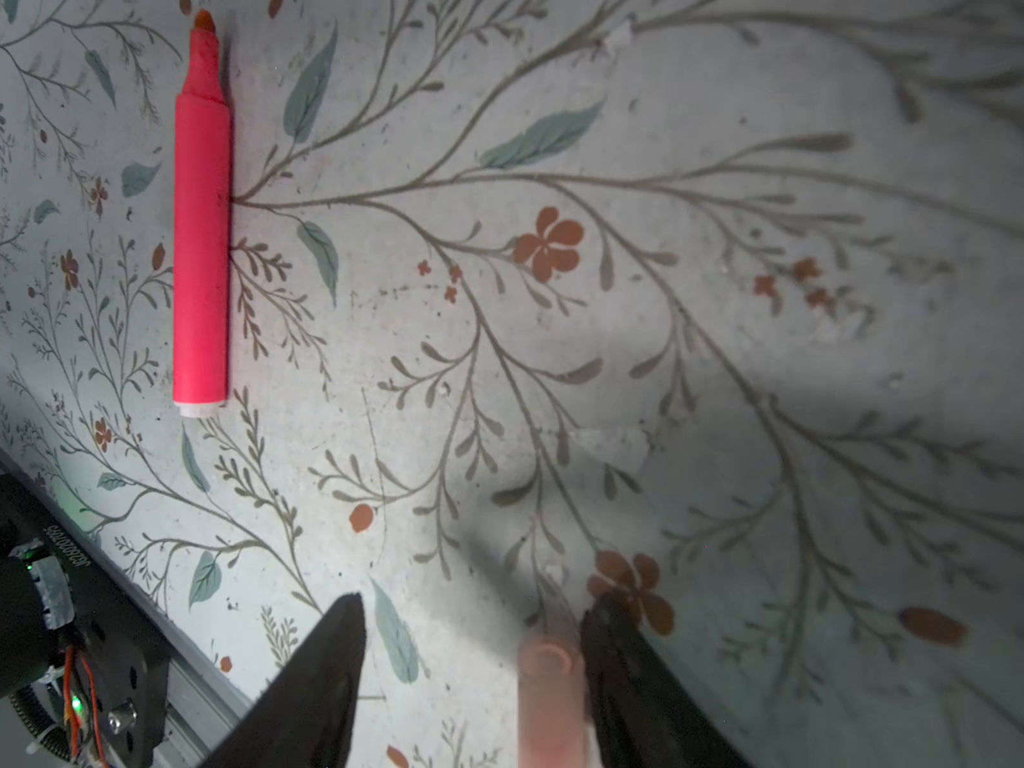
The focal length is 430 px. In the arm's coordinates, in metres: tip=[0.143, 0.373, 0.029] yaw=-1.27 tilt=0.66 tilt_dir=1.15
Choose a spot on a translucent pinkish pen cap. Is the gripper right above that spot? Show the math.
Translucent pinkish pen cap: pixel (552, 692)
Where the gripper would land: (505, 583)
Offset right in the picture: about 0.014 m
Offset up in the picture: about -0.018 m
Picture right, in the arm's axes = (cos(yaw), sin(yaw)) = (cos(-1.27), sin(-1.27)) = (0.296, -0.955)
Picture up, in the arm's axes = (-sin(yaw), cos(yaw)) = (0.955, 0.296)
Move = offset right * picture right + offset up * picture up = 0.014 * (0.296, -0.955) + (-0.018) * (0.955, 0.296) = (-0.013, -0.019) m
New position = tip + move = (0.143, 0.373) + (-0.013, -0.019) = (0.130, 0.354) m
Distance to move = sqrt((-0.013)^2 + (-0.019)^2) = 0.023 m
Lined up (within 0.02 m)? 0.023 >= 0.02, so no
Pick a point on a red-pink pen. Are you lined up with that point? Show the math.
Red-pink pen: pixel (201, 253)
Where the gripper would land: (505, 583)
Offset right in the picture: about -0.103 m
Offset up in the picture: about 0.086 m
Picture right, in the arm's axes = (cos(yaw), sin(yaw)) = (cos(-1.27), sin(-1.27)) = (0.296, -0.955)
Picture up, in the arm's axes = (-sin(yaw), cos(yaw)) = (0.955, 0.296)
Move = offset right * picture right + offset up * picture up = -0.103 * (0.296, -0.955) + 0.086 * (0.955, 0.296) = (0.052, 0.124) m
New position = tip + move = (0.143, 0.373) + (0.052, 0.124) = (0.195, 0.497) m
Distance to move = sqrt(0.052^2 + 0.124^2) = 0.134 m
Lined up (within 0.02 m)? 0.134 >= 0.02, so no
